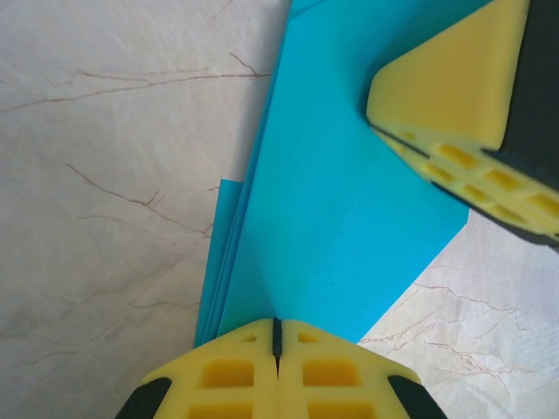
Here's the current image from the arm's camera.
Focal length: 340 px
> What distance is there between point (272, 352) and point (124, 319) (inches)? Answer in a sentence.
As the crow flies, point (272, 352) to point (124, 319) is 1.3 in.
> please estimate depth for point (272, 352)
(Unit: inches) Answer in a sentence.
Point (272, 352) is at a depth of 2.8 in.
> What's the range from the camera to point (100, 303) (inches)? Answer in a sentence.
Point (100, 303) appears at a camera distance of 2.7 in.
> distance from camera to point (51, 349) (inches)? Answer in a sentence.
From the lens, point (51, 349) is about 2.6 in away.
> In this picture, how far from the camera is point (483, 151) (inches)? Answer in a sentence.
Point (483, 151) sits 2.8 in from the camera.
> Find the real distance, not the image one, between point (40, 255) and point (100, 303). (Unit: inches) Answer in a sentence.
The 3D distance between point (40, 255) and point (100, 303) comes to 0.6 in.
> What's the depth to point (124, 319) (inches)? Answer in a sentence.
The distance between the lens and point (124, 319) is 2.8 in.
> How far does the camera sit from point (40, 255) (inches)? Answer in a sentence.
From the lens, point (40, 255) is about 2.5 in away.
